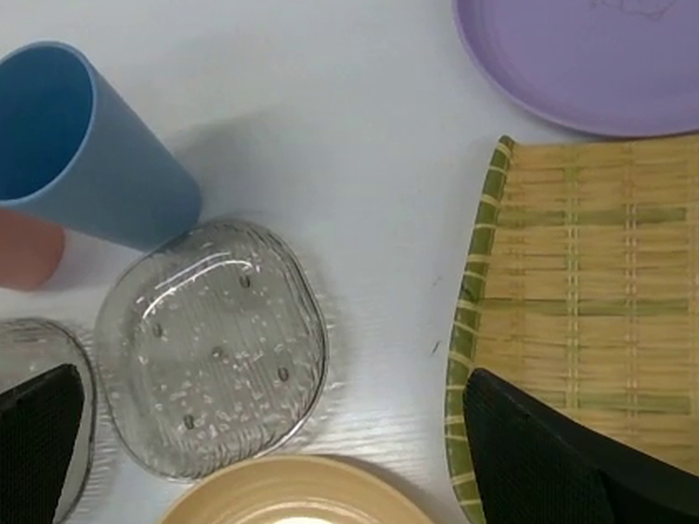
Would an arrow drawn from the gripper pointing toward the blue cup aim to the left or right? Left.
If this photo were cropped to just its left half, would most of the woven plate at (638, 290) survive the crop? No.
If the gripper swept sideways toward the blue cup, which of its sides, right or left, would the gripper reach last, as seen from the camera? Left.
